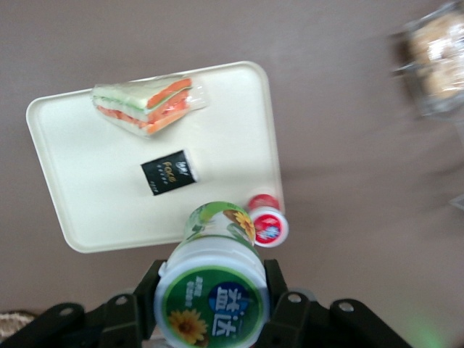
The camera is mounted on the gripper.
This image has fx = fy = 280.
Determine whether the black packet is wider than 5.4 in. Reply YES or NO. NO.
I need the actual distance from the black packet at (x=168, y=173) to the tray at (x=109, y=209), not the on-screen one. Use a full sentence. The real-world distance between the black packet at (x=168, y=173) and the tray at (x=109, y=209) is approximately 5.5 in.
